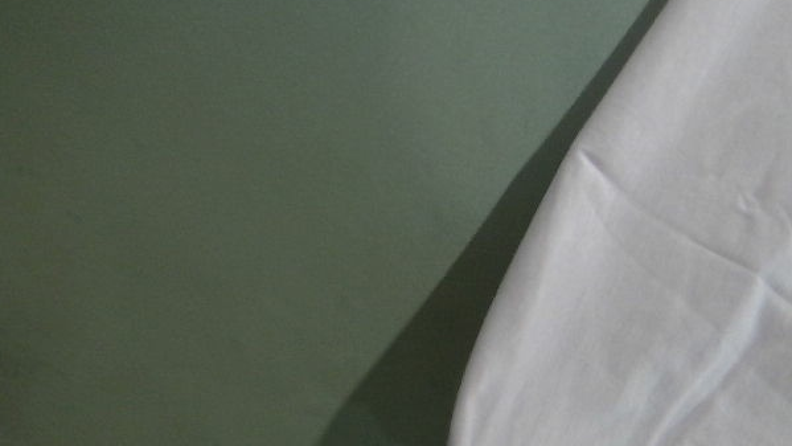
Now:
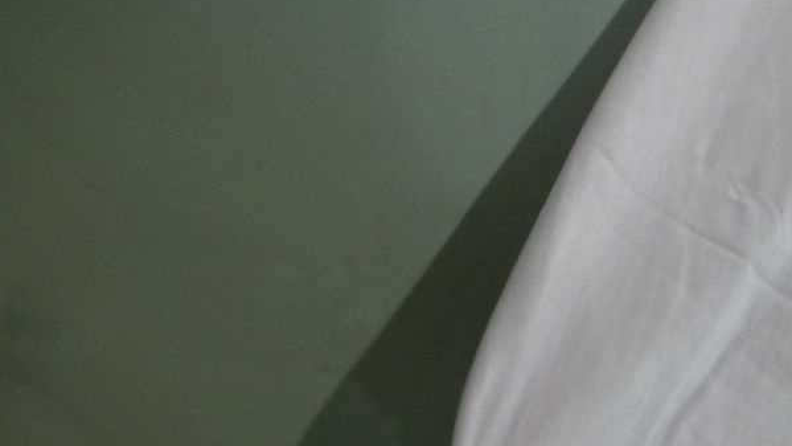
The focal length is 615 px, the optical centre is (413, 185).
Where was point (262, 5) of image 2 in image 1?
[185, 90]
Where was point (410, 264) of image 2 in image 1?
[339, 382]
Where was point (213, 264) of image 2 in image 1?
[117, 378]
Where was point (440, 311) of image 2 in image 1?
[371, 437]
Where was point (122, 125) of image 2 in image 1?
[21, 218]
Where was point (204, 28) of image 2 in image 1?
[119, 113]
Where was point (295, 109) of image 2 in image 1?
[217, 206]
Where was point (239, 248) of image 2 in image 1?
[148, 360]
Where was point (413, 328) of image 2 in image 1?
out of view
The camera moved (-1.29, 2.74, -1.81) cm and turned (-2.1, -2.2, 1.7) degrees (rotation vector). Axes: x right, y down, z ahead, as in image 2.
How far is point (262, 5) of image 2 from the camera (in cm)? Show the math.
Same point in image 1: (185, 90)
Lens distortion: small
With the camera's turn undone = (185, 90) rotated by (2.1, 2.2, -1.7) degrees = (207, 75)
Disparity in y = 75 − 5 = 70 px
Pixels from centre = 75 − 185 = -110 px
Depth = (focal length × move down − pixels from centre × move ahead) / disparity = (615 × 2.74 − (-110) × (-1.81)) / 70 = (1685.1 − 199.1) / 70 = 1486 / 70 = 21.2 cm
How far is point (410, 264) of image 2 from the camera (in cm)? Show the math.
Same point in image 1: (339, 382)
Lens distortion: small
With the camera's turn undone = (339, 382) rotated by (2.1, 2.2, -1.7) degrees = (369, 358)
Disparity in y = 358 − 264 = 94 px
Pixels from centre = 358 − 185 = 173 px
Depth = (focal length × move down − pixels from centre × move ahead) / disparity = (615 × 2.74 − 173 × (-1.81)) / 94 = (1685.1 − (-313.13)) / 94 = 1998.23 / 94 = 21.3 cm
